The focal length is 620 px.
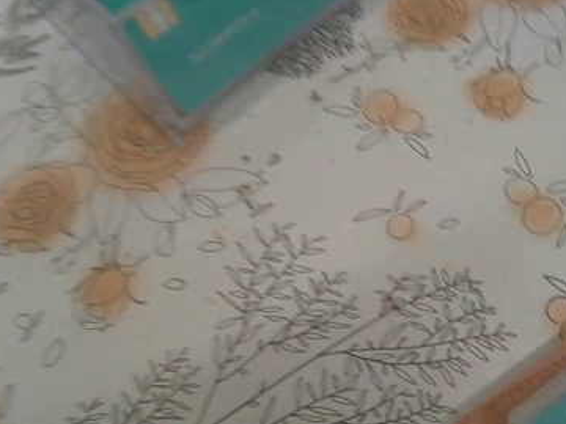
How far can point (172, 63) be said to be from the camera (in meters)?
0.18

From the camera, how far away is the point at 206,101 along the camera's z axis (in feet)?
0.65

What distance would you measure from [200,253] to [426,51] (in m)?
0.10

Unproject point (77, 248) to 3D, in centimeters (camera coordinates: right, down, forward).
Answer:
(-6.3, 1.2, 19.2)

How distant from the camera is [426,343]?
0.17m

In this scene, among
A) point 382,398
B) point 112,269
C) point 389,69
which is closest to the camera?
point 382,398

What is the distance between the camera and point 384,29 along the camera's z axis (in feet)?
0.71

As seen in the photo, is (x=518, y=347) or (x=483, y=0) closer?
(x=518, y=347)

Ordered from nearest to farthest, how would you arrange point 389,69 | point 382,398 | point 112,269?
1. point 382,398
2. point 112,269
3. point 389,69

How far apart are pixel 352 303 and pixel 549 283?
0.06 meters

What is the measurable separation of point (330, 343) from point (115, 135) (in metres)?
0.10

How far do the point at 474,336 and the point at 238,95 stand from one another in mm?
108

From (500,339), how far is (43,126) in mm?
161

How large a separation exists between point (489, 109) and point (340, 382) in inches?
3.98

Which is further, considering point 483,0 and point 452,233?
point 483,0

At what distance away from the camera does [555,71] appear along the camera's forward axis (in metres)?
0.21

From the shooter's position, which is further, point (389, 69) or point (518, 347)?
point (389, 69)

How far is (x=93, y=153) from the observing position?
8.08 inches

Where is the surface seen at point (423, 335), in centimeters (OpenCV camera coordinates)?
(4.0, 3.5, 17.4)

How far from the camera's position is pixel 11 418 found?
6.80 inches

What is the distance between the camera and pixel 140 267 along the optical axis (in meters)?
0.19

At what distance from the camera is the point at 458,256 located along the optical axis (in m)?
0.18

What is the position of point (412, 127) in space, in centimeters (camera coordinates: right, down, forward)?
(4.2, -2.7, 20.1)
